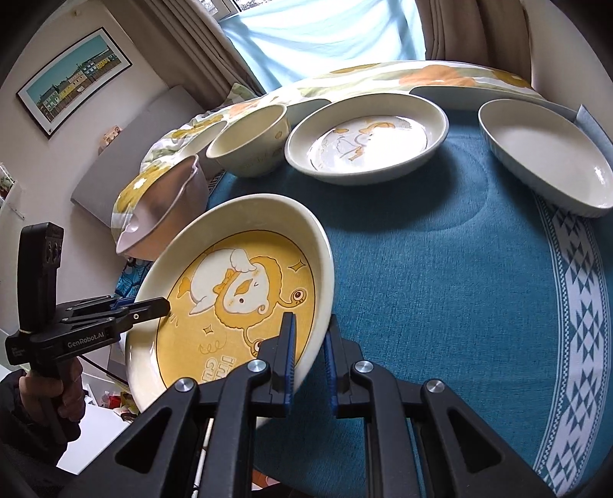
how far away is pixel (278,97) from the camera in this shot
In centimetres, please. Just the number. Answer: 87.9
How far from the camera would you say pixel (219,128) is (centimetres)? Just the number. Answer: 34.3
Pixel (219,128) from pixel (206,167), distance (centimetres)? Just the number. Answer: 9.3
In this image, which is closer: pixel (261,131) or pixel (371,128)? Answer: pixel (371,128)
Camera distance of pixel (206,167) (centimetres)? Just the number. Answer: 31.7
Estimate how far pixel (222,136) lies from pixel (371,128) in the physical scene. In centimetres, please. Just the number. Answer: 20.0
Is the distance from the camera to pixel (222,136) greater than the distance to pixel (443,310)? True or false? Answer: true
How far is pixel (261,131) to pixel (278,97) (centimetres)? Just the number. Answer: 81.9
